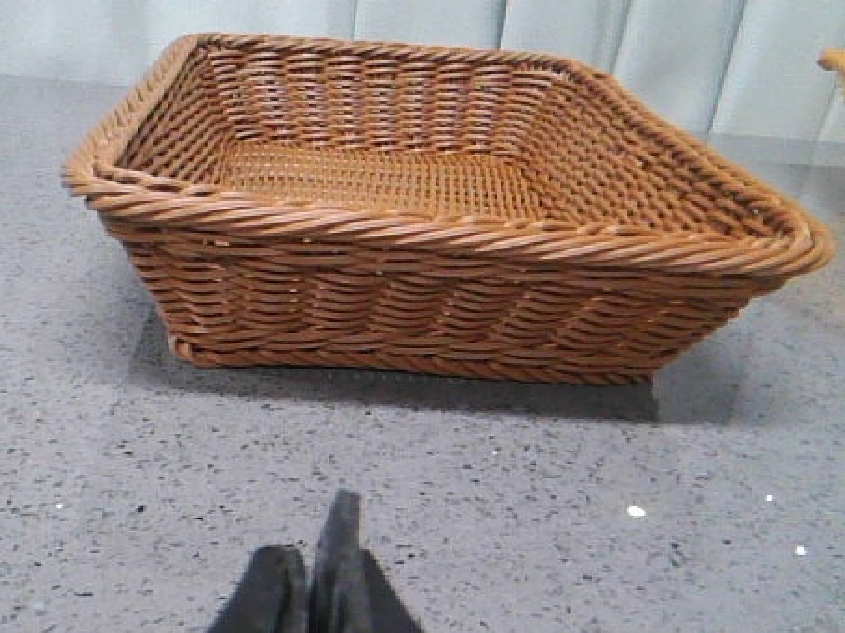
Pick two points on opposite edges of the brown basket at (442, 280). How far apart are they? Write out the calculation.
Actual size ≈ 23.1 cm
Opposite edges: (72, 193), (825, 228)
Size in the image = √((825 − 72)² + (228 − 193)²) = 754 px
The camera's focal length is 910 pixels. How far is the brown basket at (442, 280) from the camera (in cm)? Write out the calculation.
Distance = focal length × actual size ÷ size in the image = 910 × 23.1 ÷ 754 = 27.9 cm
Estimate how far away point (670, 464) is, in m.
0.284
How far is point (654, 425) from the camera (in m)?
0.304
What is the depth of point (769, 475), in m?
0.283
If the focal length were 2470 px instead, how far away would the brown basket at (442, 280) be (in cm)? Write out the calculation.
Distance = focal length × actual size ÷ size in the image = 2470 × 23.1 ÷ 754 = 75.7 cm
